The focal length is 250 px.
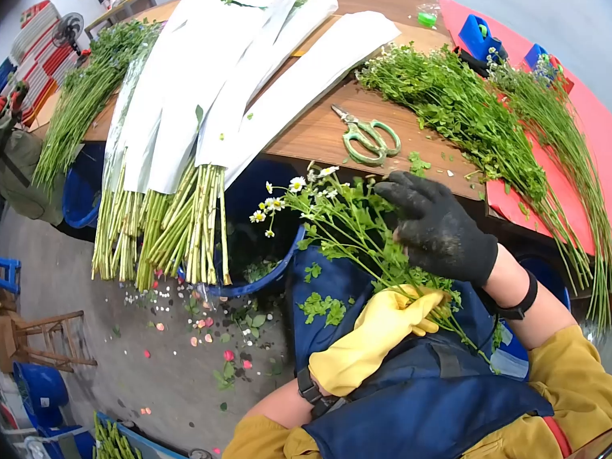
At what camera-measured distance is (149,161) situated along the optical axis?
0.39 m

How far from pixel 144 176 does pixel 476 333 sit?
2.390 ft

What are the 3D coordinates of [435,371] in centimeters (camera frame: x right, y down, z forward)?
(16.4, 18.3, 24.5)

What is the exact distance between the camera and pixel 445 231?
229mm

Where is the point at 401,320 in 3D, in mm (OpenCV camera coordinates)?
(120, 116, 280)

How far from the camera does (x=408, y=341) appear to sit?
0.34 meters

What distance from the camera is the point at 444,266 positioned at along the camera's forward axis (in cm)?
23.6

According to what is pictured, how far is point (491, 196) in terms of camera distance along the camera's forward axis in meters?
0.35

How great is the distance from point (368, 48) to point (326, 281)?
1.741 feet

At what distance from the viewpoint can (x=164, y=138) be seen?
13.78 inches

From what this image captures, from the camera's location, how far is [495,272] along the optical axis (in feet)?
0.68

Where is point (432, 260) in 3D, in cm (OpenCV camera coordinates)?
(14.2, 3.6, 25.0)

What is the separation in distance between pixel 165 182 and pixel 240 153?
0.449ft

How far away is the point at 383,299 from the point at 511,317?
181 millimetres

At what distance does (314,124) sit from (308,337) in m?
0.41

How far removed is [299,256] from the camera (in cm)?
56.9

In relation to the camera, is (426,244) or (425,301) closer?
(426,244)

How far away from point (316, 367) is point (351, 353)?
0.174 ft

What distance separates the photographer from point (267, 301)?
1067mm
